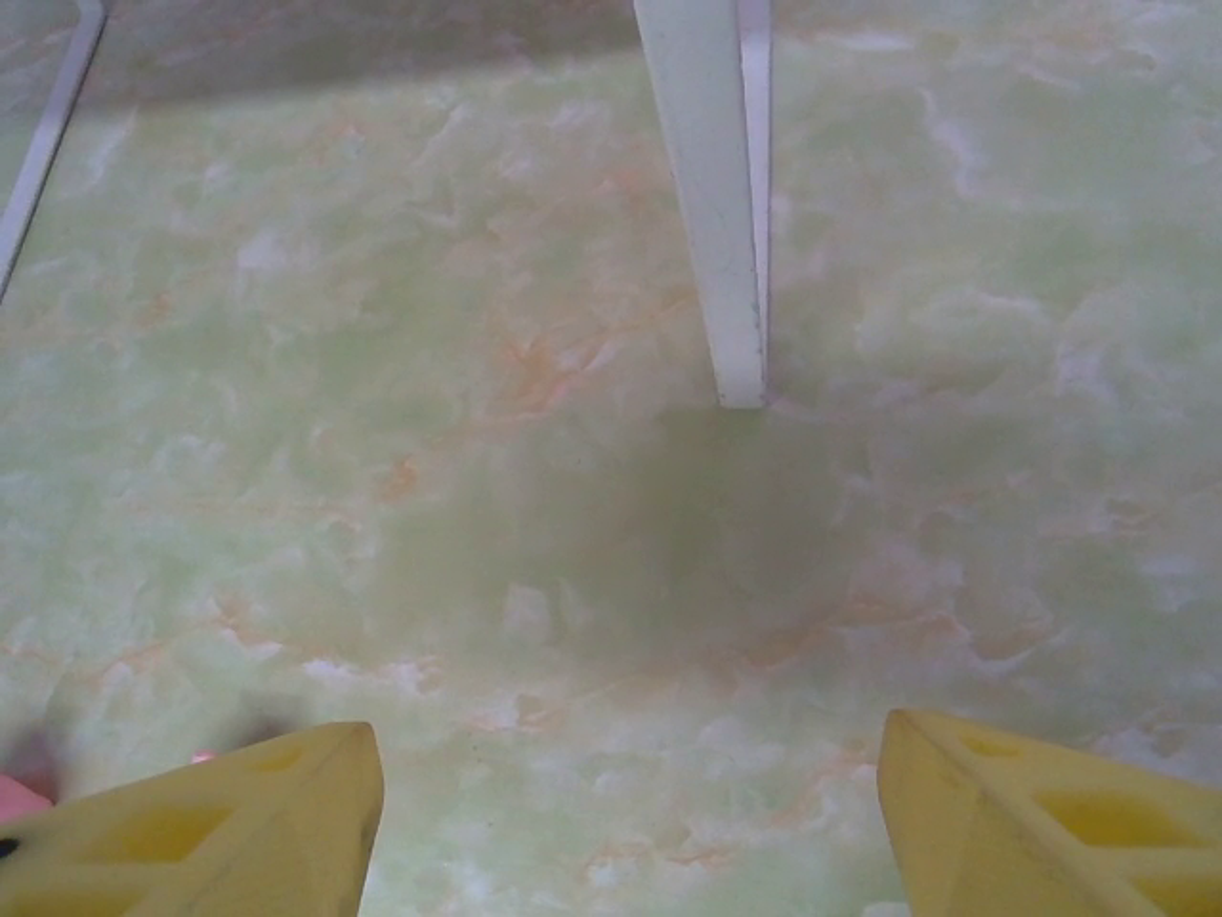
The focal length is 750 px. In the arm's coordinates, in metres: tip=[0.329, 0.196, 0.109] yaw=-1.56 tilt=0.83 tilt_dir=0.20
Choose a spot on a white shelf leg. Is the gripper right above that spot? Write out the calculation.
White shelf leg: pixel (707, 46)
Spot straight below the gripper: (710, 750)
Error right in the picture ~ 0.019 m
Error up in the picture ~ 0.081 m
Picture right, in the arm's axes = (cos(yaw), sin(yaw)) = (cos(-1.56), sin(-1.56)) = (0.011, -1.000)
Picture up, in the arm's axes = (-sin(yaw), cos(yaw)) = (1.000, 0.011)
Move = error right * picture right + error up * picture up = 0.019 * (0.011, -1.000) + 0.081 * (1.000, 0.011) = (0.081, -0.018) m
Goal = tip + move = (0.329, 0.196) + (0.081, -0.018) = (0.410, 0.178) m
Distance to move = sqrt(0.081**2 + (-0.018)**2) = 0.083 m
Lined up (within 0.02 m)? 0.083 >= 0.02, so no
